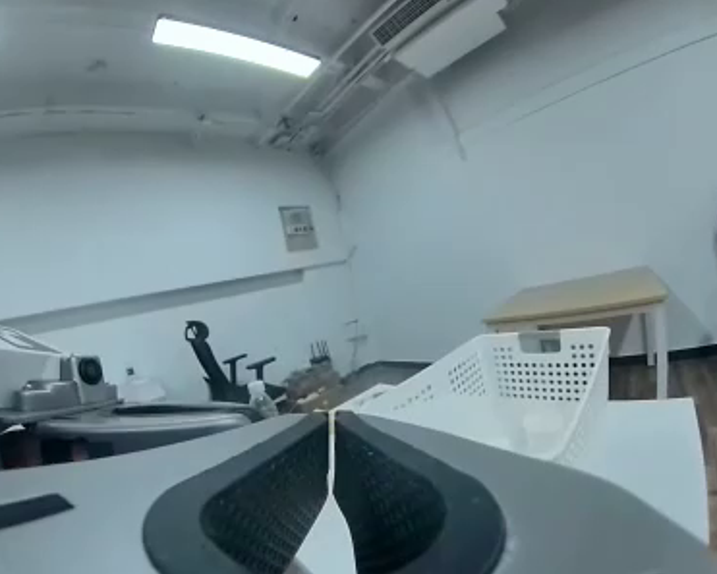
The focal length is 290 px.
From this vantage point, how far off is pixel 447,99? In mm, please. Pixel 447,99 sits about 2482 millimeters away.
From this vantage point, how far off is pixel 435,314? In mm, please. Pixel 435,314 sits about 3087 millimeters away.
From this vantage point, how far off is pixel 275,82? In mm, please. Pixel 275,82 sits about 2446 millimeters away.
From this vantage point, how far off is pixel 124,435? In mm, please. Pixel 124,435 sits about 91 millimeters away.
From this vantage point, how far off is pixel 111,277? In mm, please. Pixel 111,277 sits about 1996 millimeters away.
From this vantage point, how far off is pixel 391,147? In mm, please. Pixel 391,147 sits about 3030 millimeters away.
